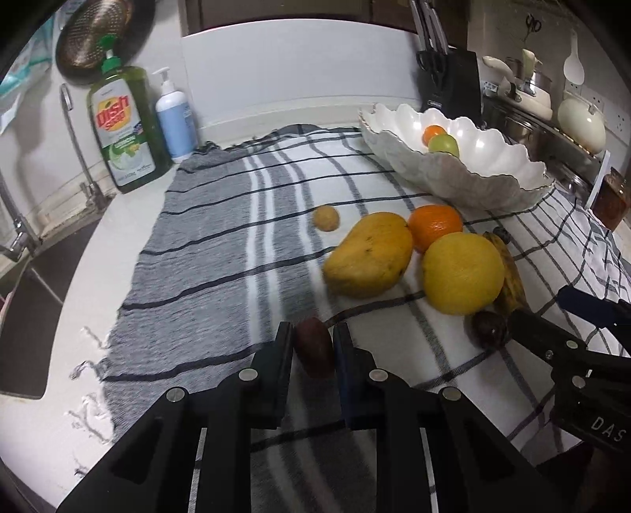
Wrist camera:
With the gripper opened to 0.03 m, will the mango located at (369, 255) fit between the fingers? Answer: No
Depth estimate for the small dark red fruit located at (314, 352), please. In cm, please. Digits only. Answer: 11.1
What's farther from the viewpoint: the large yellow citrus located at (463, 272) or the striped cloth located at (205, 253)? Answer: striped cloth
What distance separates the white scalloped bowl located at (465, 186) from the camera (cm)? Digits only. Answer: 18.7
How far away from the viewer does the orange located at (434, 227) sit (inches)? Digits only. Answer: 6.4
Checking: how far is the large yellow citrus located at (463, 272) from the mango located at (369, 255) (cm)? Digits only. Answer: 6.0
